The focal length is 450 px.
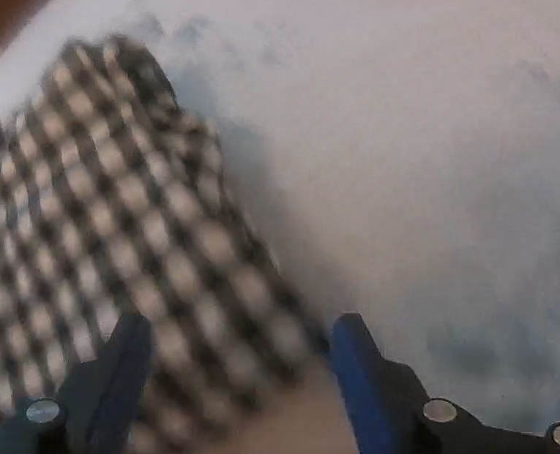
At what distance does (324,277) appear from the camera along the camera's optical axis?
0.220 metres

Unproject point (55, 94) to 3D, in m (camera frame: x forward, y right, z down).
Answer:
(0.246, -0.139, -0.082)

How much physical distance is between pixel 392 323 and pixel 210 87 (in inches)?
7.89

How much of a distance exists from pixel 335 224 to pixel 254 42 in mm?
159

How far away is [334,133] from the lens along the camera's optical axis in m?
0.250

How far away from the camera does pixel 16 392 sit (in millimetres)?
199

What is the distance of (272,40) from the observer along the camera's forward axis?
11.78 inches

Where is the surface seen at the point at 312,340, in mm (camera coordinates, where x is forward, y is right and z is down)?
(200, 15, 51)

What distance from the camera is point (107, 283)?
209mm

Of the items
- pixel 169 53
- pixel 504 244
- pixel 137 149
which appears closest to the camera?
pixel 504 244

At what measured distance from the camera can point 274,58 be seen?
0.954 feet

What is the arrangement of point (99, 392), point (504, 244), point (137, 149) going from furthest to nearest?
point (137, 149) > point (504, 244) > point (99, 392)

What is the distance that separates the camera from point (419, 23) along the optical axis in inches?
10.28

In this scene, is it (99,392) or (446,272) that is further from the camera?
(446,272)

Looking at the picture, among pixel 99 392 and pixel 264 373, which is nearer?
pixel 99 392

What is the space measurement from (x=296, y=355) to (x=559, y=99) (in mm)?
195

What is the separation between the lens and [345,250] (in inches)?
8.72

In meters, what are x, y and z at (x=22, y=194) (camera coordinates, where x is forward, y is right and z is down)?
(0.239, -0.154, -0.018)

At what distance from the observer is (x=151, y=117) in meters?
0.245

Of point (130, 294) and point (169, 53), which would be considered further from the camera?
point (169, 53)

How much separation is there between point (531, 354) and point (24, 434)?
0.189m

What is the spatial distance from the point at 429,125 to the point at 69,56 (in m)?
0.220

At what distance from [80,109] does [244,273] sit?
14.1 centimetres
